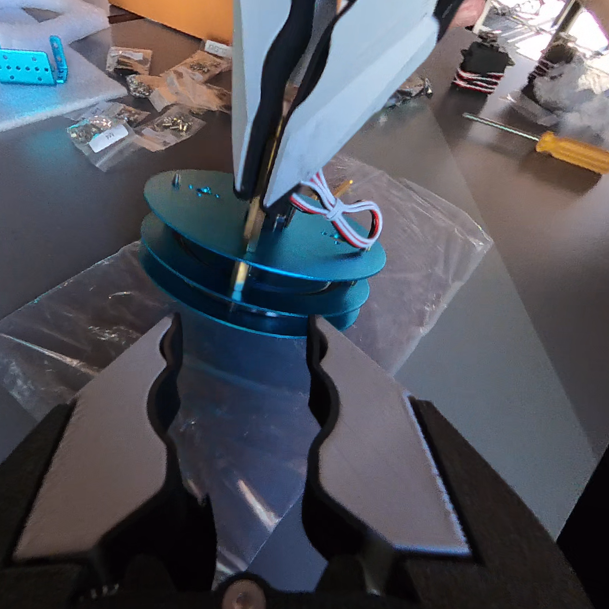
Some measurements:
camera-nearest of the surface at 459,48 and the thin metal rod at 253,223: thin metal rod at 253,223
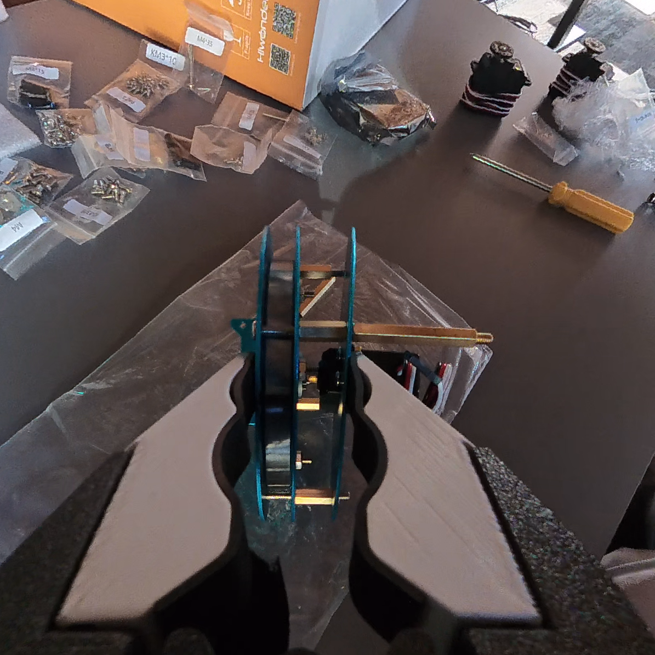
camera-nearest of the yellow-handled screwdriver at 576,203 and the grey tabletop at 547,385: grey tabletop
